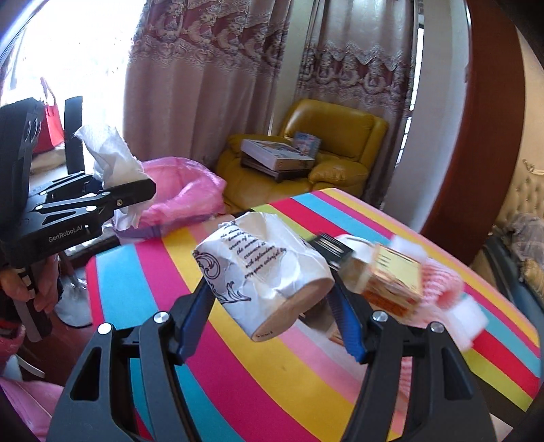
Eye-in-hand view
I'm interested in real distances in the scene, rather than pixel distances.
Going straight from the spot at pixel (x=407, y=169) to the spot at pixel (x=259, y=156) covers 1.07 meters.
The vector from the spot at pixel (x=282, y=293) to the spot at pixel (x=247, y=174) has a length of 1.17 meters.
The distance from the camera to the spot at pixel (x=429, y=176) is 1.06 meters.
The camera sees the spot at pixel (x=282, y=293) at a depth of 0.08 meters.
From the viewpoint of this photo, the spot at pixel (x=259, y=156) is 1.13 meters away.
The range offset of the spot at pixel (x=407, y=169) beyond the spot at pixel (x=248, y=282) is 1.18 meters.
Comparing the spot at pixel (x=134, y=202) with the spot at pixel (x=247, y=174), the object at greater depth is the spot at pixel (x=247, y=174).
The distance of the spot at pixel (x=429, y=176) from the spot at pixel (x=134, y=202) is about 1.50 meters.
